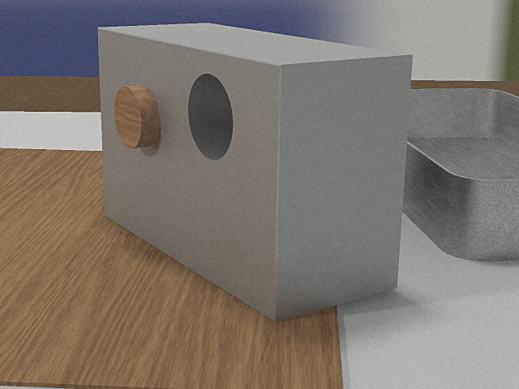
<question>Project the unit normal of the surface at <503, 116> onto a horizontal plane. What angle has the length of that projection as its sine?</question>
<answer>~90 degrees.</answer>
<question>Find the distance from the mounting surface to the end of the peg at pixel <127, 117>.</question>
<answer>~0.8 cm.</answer>
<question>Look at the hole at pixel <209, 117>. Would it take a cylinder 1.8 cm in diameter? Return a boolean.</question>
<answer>True</answer>
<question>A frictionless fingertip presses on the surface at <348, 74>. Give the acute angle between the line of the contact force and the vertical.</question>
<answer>~90 degrees.</answer>
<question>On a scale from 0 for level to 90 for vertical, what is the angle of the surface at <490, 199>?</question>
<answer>~90 degrees.</answer>
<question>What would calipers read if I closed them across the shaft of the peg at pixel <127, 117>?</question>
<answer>~2.5 cm.</answer>
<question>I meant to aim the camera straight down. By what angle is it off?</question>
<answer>~74 degrees.</answer>
